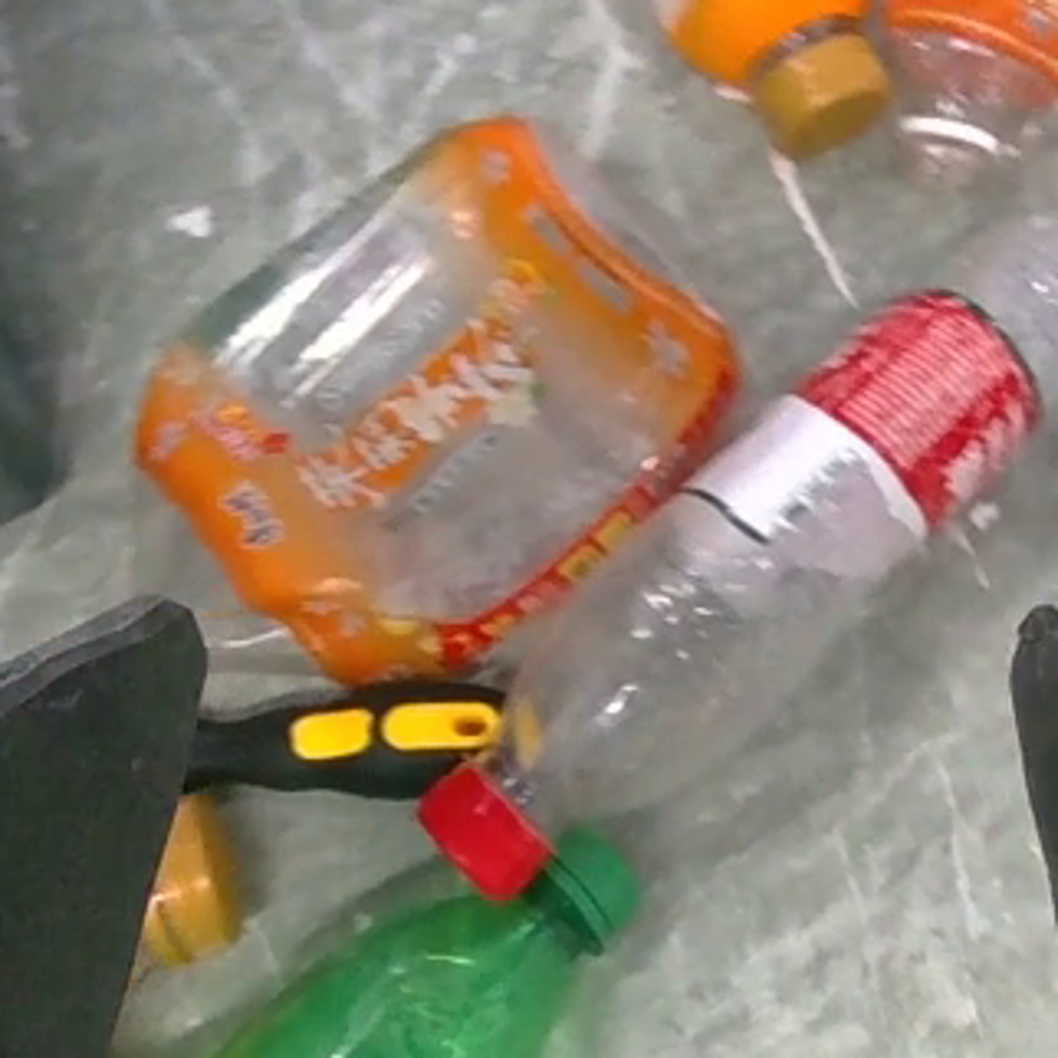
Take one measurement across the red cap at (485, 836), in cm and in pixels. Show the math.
True span ≈ 3.2 cm
Edge pixels: (436, 782), (527, 882)
Span in the image = sqrt((527 - 436)^2 + (882 - 782)^2) = 135 px
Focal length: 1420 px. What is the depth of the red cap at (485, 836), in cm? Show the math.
Distance = focal length * true span / span in the image = 1420 * 3.2 / 135 = 33.7 cm
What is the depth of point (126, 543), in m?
0.41
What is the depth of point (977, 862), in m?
0.38
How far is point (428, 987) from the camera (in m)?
0.33
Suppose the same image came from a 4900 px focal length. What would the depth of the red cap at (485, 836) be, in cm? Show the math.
Distance = focal length * true span / span in the image = 4900 * 3.2 / 135 = 116.1 cm
